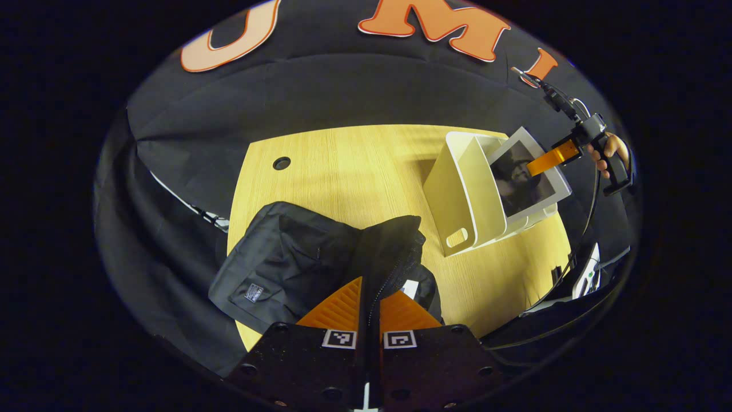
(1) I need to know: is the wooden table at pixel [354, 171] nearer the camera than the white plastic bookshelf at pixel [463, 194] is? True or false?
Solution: false
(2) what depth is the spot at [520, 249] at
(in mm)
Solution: The camera is 428 millimetres from the spot at [520, 249].
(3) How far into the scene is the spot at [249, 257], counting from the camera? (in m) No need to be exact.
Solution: Its depth is about 0.31 metres.
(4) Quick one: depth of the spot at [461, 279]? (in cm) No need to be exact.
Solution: Around 39 centimetres.
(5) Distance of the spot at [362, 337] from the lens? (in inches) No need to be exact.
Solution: About 3 inches from the camera.
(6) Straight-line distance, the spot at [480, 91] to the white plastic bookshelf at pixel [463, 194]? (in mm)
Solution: Approximately 498 millimetres.
